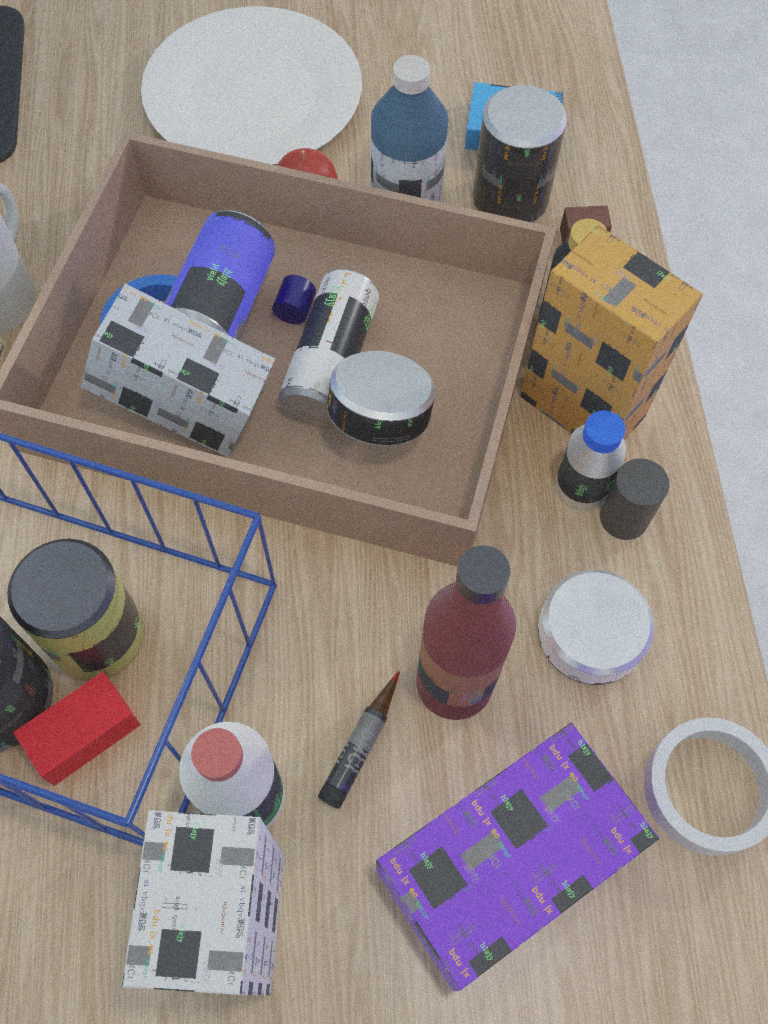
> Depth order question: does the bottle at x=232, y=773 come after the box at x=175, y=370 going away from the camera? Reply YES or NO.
NO.
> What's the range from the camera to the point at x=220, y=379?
808mm.
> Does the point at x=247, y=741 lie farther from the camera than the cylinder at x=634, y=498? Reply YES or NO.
NO.
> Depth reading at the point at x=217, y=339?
823mm.
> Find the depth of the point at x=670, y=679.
798mm.
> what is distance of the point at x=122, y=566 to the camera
834mm.
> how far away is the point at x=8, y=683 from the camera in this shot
694mm.
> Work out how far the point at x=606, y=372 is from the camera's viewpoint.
789mm.
